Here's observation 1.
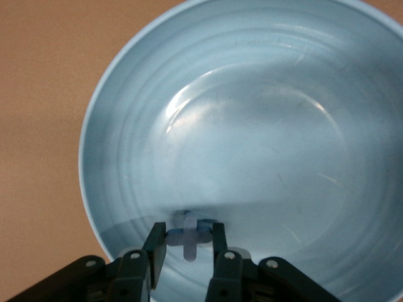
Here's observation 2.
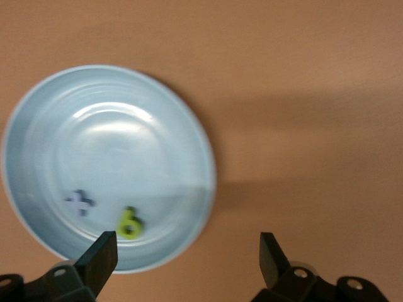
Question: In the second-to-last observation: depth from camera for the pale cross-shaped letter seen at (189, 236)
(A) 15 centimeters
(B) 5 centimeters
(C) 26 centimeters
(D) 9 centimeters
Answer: (A)

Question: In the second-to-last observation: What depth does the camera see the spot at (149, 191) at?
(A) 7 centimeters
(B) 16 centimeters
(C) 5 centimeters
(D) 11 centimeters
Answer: (B)

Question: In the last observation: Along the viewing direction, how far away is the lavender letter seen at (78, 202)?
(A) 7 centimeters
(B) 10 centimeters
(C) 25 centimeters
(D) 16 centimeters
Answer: (C)

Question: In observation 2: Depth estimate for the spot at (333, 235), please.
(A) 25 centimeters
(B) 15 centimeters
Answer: (A)

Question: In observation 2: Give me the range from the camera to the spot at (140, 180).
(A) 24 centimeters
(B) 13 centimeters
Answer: (A)

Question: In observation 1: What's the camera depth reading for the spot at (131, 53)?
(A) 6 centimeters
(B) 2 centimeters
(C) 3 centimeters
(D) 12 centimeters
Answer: (D)

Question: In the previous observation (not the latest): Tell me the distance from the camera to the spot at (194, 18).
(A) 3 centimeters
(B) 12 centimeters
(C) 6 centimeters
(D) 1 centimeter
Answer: (B)

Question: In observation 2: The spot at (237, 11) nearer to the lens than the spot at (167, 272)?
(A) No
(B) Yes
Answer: (B)

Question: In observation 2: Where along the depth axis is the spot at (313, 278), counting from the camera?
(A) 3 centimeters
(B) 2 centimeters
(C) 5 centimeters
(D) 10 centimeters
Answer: (D)

